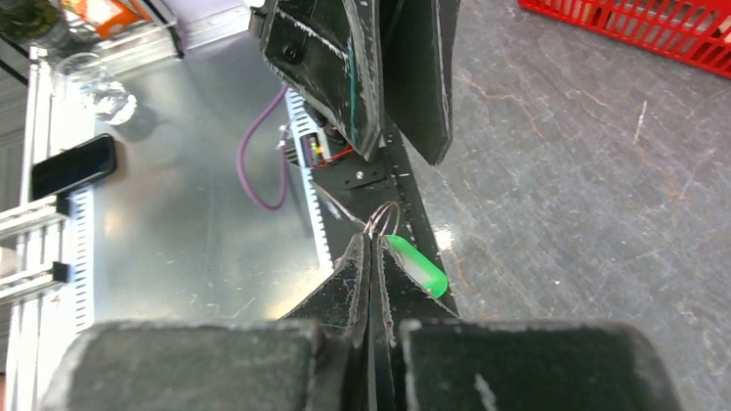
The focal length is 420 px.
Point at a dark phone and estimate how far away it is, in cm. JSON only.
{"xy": [80, 164], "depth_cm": 67.1}
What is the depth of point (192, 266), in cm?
59.2
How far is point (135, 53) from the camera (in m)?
0.758
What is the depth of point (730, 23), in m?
0.489
